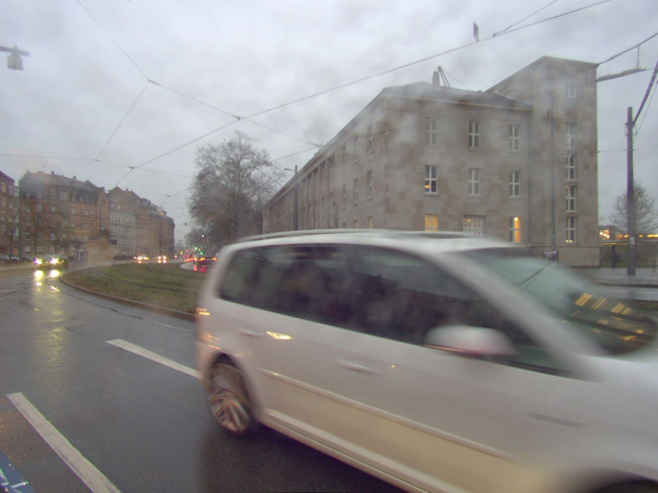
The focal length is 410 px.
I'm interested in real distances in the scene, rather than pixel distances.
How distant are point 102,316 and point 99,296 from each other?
14.7ft

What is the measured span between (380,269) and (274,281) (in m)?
1.00

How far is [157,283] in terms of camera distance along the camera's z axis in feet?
65.8

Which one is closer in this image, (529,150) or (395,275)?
(395,275)

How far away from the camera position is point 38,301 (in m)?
12.7

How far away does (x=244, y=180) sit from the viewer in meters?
57.5

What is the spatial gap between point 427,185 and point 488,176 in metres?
5.19

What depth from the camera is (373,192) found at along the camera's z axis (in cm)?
3138

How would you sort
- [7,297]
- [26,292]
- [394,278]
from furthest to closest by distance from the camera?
1. [26,292]
2. [7,297]
3. [394,278]

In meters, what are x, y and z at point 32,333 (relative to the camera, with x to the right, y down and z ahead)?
(-5.58, 1.60, 7.50)

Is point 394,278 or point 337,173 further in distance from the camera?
point 337,173

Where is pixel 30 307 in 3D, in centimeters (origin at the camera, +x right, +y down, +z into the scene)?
(-837, 167, 1115)

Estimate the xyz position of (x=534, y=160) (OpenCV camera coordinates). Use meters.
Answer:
(15.76, -6.50, 32.31)

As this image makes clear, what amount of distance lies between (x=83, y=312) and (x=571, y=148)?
113ft

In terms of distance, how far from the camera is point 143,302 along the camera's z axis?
36.7 ft

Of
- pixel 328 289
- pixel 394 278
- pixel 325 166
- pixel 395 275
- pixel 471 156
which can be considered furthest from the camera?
pixel 325 166

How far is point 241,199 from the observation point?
55.4m

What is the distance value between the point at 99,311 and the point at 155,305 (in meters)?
1.47

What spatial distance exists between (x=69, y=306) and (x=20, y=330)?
4.20 m

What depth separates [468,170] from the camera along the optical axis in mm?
31210

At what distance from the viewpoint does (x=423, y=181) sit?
30082 mm

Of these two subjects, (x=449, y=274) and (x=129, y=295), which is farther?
(x=129, y=295)

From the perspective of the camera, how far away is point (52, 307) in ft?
37.0
